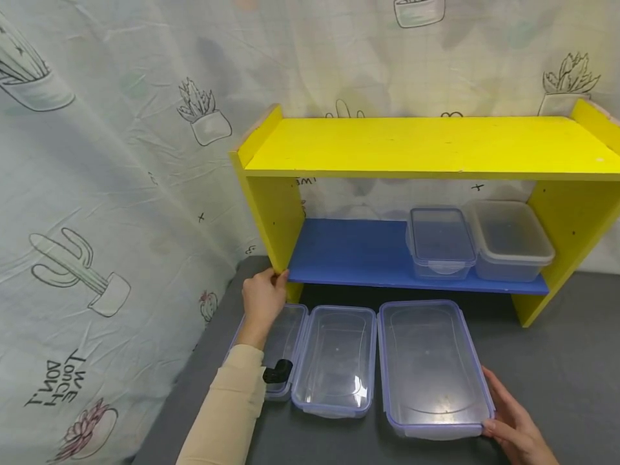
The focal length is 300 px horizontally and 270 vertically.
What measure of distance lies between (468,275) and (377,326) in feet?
0.661

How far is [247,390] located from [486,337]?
46.8 centimetres

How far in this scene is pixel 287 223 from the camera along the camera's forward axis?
614 mm

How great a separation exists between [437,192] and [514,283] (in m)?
0.243

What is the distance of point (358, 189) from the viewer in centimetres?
64.6

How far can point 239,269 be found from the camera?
84.6 cm

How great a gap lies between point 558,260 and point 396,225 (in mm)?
320

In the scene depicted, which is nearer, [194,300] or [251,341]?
[251,341]

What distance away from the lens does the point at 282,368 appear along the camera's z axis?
50.0 cm

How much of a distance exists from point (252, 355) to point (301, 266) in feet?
0.669

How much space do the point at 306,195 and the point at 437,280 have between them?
348 mm

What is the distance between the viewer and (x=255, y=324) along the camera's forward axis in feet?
1.646

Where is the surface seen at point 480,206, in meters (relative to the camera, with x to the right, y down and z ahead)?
(0.336, -0.057, 0.555)

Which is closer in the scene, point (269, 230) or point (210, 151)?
point (269, 230)

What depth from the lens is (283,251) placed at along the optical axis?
23.84 inches

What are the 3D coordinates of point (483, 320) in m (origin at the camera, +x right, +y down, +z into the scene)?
(0.375, 0.213, 0.609)

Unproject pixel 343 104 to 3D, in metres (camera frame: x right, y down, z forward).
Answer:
(0.058, -0.246, 0.520)

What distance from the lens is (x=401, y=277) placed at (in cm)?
56.5

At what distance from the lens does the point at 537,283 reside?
493mm

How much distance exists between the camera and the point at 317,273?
592 millimetres
